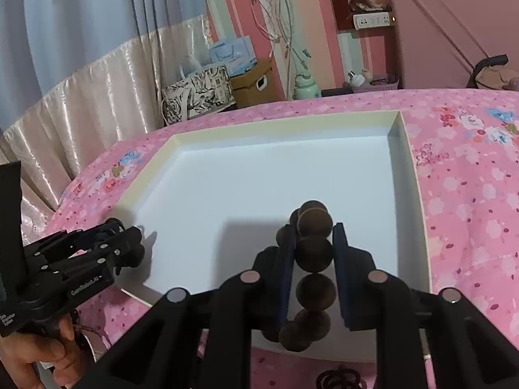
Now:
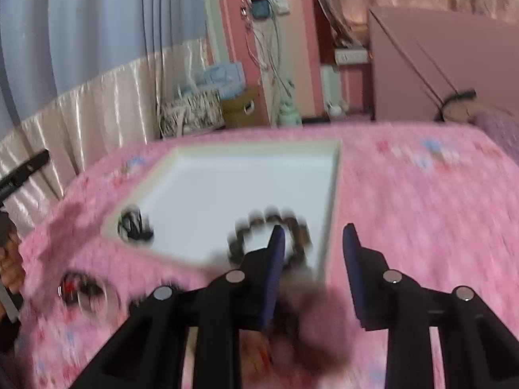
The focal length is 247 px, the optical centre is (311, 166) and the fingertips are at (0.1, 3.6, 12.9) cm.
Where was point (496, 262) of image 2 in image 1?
out of view
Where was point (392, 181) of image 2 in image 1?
[475, 163]
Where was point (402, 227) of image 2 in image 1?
[503, 232]
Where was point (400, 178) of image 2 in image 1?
[483, 159]
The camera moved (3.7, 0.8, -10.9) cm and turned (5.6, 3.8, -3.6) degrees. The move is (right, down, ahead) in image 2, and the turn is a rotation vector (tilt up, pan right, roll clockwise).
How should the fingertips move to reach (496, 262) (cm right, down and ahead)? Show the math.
In image 1: out of view, so can't triangulate
Depth by eye ~ 19.1 cm
Right of the camera ~ 19.5 cm
Down from the camera ~ 10.2 cm
Offset = (right, down, depth) - fingertips = (19.5, 10.2, 19.1) - (0.1, 3.6, 12.9) = (19.4, 6.6, 6.2) cm
Would the fingertips close on that exact spot? no
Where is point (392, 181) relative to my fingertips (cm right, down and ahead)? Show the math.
In image 1: (475, 163)
Lens distortion: too large to triangulate
Depth by eye ~ 31.9 cm
Right of the camera ~ 10.9 cm
Down from the camera ~ 2.0 cm
Offset = (right, down, depth) - fingertips = (10.9, 2.0, 31.9) - (0.1, 3.6, 12.9) = (10.8, -1.6, 19.0) cm
Would the fingertips close on that exact spot? no
